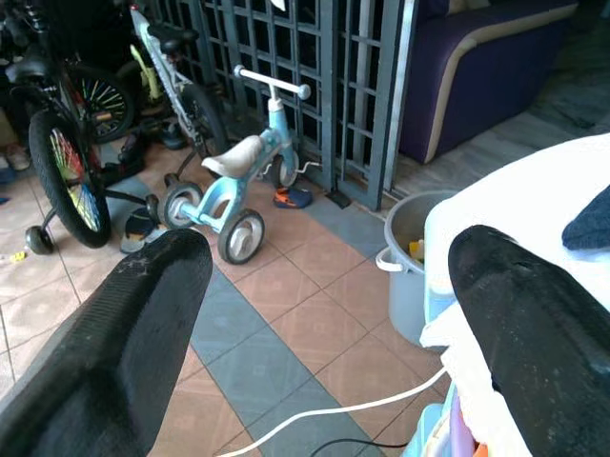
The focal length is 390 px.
Where in the image do you see the grey bucket, and how far from the camera (in centimetres)?
(410, 276), 81.1 cm
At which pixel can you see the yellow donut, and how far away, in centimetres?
not found
